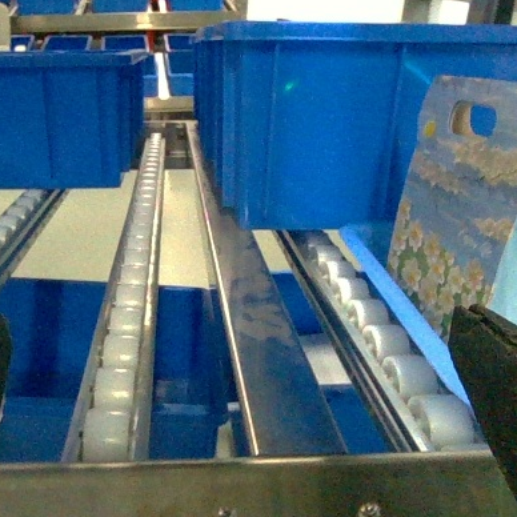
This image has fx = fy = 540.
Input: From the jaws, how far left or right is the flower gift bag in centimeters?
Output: right: 15.0 centimeters
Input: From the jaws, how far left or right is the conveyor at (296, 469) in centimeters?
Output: right: 3.4 centimeters
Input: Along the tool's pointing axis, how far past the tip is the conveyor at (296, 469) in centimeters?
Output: approximately 5.3 centimeters
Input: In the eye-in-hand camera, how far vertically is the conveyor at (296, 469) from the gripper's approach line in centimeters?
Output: down: 12.5 centimeters
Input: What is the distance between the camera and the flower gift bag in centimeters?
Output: approximately 28.8 centimeters
